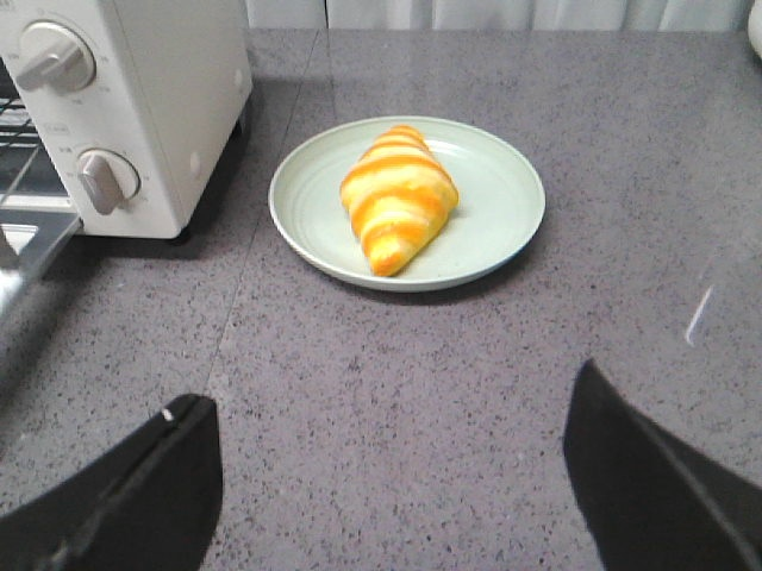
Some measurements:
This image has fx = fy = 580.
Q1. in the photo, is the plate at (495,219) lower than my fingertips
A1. No.

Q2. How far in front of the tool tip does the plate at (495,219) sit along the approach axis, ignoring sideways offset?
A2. Looks like 31.9 cm.

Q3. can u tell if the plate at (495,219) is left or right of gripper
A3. For the plate at (495,219), it's right.

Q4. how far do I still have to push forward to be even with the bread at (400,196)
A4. 28.6 cm along the approach axis.

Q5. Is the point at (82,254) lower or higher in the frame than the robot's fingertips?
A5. In the frame, the point at (82,254) appears higher than the robot's fingertips.

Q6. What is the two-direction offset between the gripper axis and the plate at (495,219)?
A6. Shift 8.1 cm to the right and 4.4 cm down.

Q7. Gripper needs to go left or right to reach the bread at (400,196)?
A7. Looks like right.

